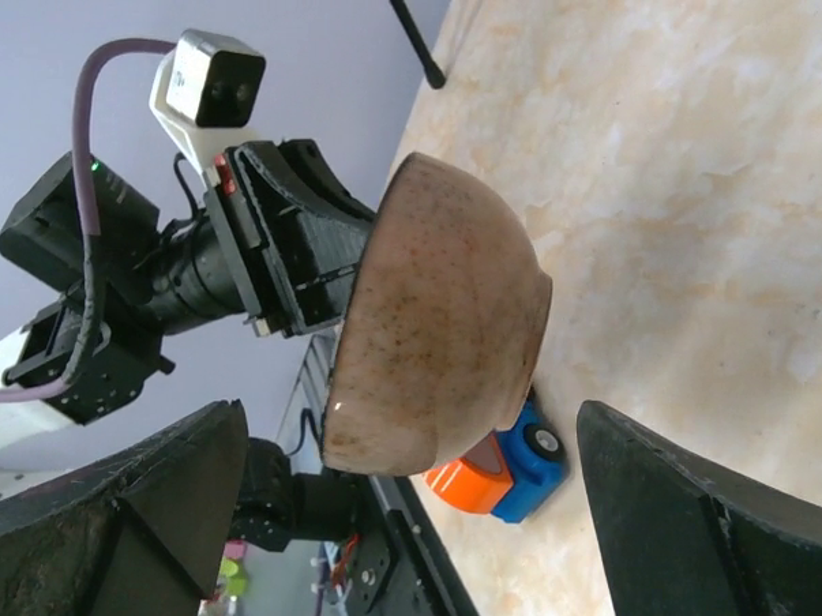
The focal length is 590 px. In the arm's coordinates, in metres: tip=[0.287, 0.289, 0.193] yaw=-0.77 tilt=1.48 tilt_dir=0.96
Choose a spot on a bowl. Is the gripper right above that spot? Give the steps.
Bowl: pixel (445, 326)
Where the gripper would land: (806, 497)
Gap right in the image: about -0.015 m
Gap up in the image: about 0.038 m
Image right, in the arm's axes = (cos(yaw), sin(yaw)) = (cos(-0.77), sin(-0.77)) = (0.718, -0.696)
Image up, in the arm's axes = (-sin(yaw), cos(yaw)) = (0.696, 0.718)
Move = gap right * image right + gap up * image up = -0.015 * (0.718, -0.696) + 0.038 * (0.696, 0.718) = (0.016, 0.038) m
New position = tip + move = (0.287, 0.289) + (0.016, 0.038) = (0.303, 0.327) m
Length of the move = sqrt(0.016^2 + 0.038^2) = 0.041 m
Lined up (within 0.02 m)? 0.041 >= 0.02, so no
